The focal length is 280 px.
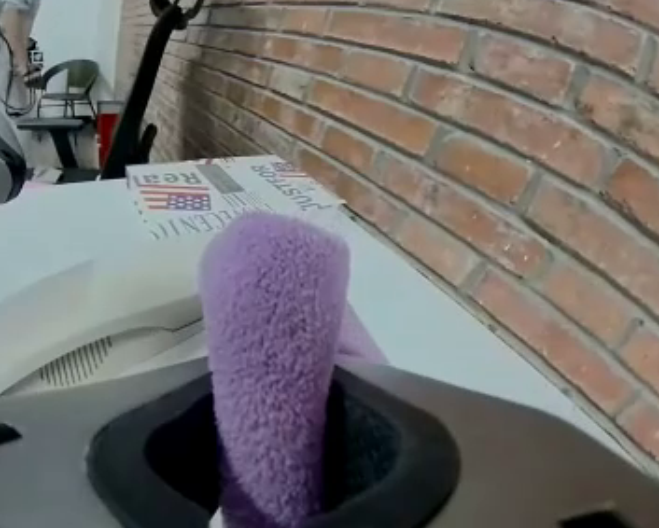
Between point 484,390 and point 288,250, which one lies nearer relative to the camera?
point 288,250

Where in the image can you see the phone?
[53,314]

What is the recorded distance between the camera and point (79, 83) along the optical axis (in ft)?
5.23

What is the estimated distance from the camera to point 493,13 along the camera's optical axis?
22.5 centimetres

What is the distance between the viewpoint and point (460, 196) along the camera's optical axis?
32.7 centimetres

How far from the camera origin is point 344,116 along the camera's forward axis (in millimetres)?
398

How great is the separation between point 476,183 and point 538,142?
0.08 m

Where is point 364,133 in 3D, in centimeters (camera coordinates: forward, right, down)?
(38.5, 5.6, -18.8)

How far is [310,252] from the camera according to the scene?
0.239 feet

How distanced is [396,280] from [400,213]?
96 millimetres

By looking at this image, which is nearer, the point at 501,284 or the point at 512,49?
the point at 512,49

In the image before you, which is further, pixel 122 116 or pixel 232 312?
pixel 122 116

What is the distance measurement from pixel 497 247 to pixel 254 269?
328mm

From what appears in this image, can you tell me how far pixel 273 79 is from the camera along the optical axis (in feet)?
1.55

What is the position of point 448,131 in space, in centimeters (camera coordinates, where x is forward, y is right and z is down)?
(31.0, 14.9, -15.3)

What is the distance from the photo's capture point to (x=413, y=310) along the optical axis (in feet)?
1.07

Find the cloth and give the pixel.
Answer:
[271,299]

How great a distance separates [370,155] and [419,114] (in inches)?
3.58

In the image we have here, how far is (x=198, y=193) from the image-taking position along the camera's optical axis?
0.966 feet
